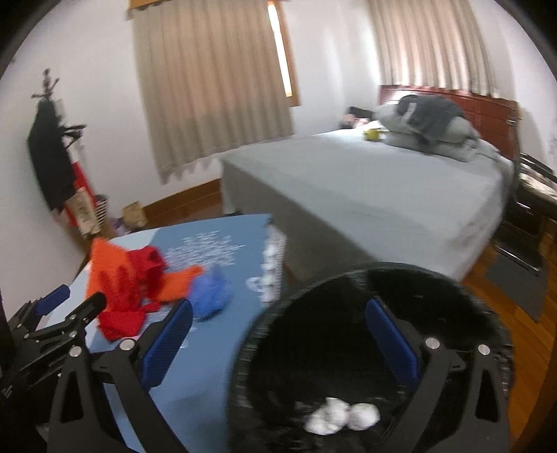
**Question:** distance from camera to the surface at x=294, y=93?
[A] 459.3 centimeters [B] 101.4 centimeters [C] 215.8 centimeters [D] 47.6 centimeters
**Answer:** C

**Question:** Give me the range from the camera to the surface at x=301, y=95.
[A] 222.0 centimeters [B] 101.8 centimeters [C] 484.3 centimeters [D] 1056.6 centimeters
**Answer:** A

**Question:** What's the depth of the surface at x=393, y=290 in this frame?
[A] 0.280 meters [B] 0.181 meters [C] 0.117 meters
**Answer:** A

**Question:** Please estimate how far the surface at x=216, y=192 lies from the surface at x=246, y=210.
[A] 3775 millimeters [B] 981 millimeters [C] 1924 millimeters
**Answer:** B

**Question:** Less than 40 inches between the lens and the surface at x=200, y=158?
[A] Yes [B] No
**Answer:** B

